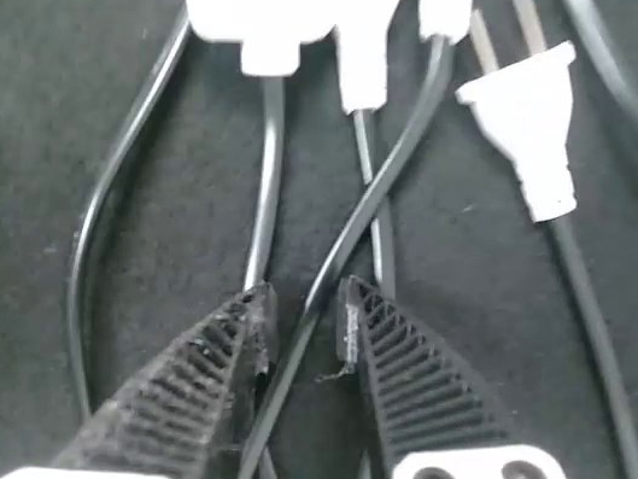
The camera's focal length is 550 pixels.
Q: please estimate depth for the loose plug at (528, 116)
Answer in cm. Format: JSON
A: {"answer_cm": 12.8}
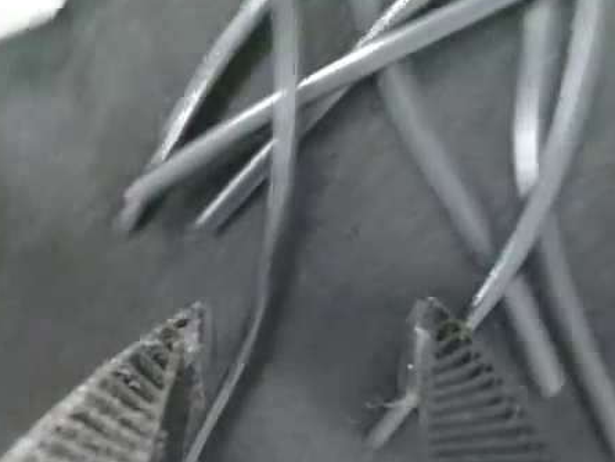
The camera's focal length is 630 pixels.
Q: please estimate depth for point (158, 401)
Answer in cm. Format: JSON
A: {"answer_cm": 9.6}
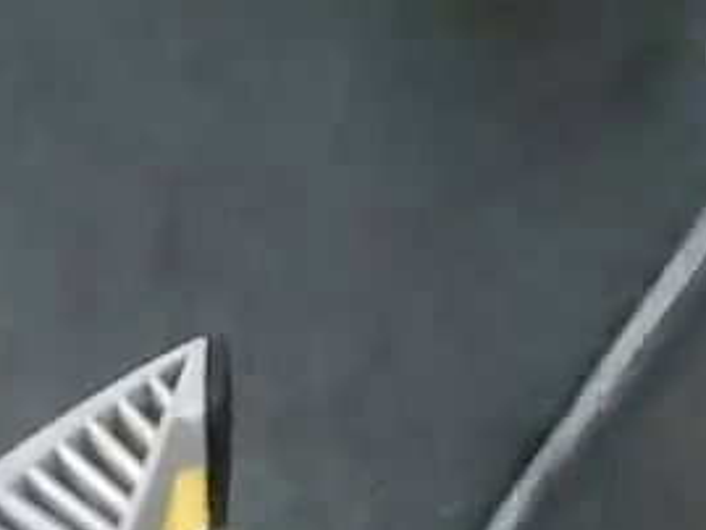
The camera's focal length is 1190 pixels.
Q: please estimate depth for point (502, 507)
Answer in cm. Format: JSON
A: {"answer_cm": 19.2}
